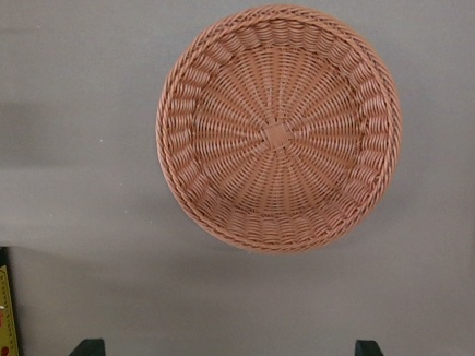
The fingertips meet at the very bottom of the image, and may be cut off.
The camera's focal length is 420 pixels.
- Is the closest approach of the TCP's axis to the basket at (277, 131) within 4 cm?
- Nope
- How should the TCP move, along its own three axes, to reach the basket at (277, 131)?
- 3.1 cm right / 8.9 cm up / 40.0 cm forward
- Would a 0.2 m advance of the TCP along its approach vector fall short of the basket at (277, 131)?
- Yep
